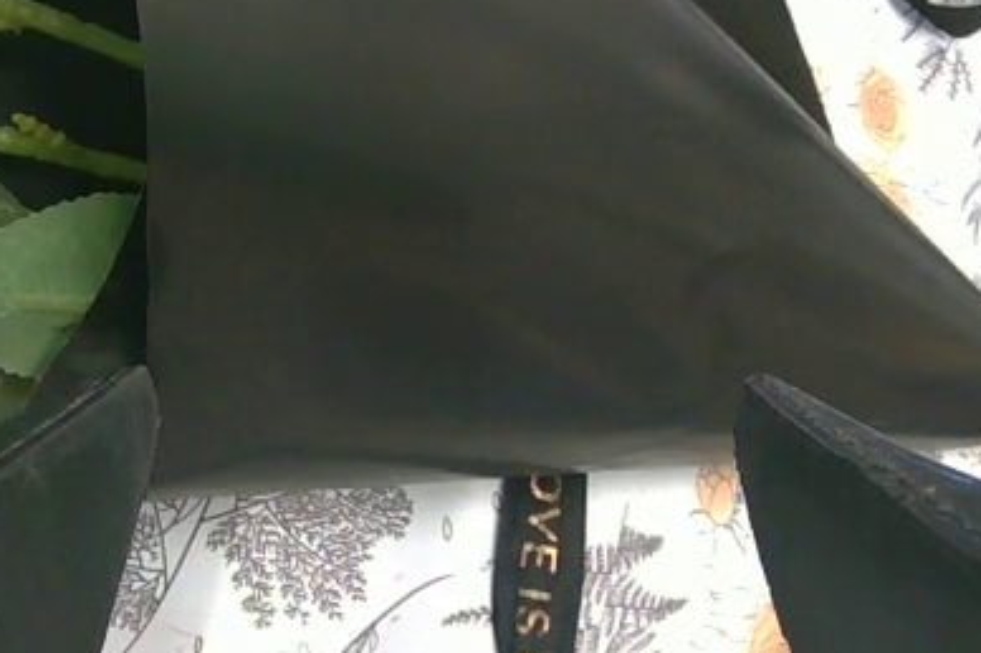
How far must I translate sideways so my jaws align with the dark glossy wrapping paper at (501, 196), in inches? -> right by 0.4 inches
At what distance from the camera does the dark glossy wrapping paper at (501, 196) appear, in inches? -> 6.8 inches
